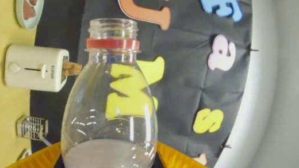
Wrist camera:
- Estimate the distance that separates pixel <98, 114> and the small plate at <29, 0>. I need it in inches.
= 25.6
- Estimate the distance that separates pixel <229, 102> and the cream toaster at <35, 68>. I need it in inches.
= 48.5
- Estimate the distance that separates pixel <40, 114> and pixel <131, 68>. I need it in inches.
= 32.8
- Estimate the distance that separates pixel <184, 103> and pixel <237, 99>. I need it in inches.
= 20.0
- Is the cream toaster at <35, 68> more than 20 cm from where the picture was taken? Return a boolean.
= True
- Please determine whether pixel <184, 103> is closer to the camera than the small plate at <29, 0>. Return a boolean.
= False
